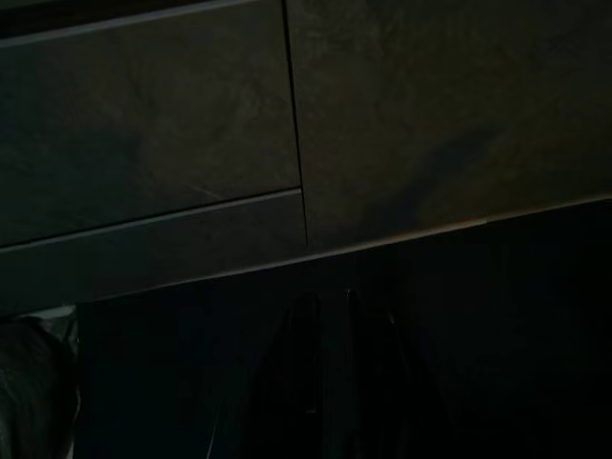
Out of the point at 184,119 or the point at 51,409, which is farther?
the point at 51,409

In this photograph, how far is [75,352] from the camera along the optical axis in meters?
0.700

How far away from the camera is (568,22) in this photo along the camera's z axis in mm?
298

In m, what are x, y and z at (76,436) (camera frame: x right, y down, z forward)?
(-0.389, 0.351, 0.649)

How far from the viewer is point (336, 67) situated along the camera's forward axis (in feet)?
0.984

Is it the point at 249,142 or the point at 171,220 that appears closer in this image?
the point at 249,142

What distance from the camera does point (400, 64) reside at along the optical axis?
309 millimetres

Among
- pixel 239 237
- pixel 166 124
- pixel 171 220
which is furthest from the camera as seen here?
pixel 239 237

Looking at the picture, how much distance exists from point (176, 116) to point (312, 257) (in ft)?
1.560

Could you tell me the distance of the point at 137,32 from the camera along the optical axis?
9.42 inches

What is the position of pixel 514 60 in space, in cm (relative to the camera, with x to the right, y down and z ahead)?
(17.8, -14.4, 32.6)

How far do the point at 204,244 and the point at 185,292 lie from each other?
0.209 metres

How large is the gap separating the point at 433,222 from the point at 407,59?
42.1cm

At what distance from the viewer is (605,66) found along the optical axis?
1.166ft

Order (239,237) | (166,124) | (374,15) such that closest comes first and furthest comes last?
(374,15) < (166,124) < (239,237)

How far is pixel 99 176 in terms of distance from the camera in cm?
35.9

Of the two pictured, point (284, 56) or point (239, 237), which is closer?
point (284, 56)

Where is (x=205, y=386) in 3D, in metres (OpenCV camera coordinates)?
(-0.178, 0.276, 0.672)

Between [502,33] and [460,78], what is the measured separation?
4.7 cm

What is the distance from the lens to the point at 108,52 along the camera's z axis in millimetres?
247

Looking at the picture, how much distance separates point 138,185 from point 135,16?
0.623 ft

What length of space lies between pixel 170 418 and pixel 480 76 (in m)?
0.679

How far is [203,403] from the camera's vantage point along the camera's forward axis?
0.663m
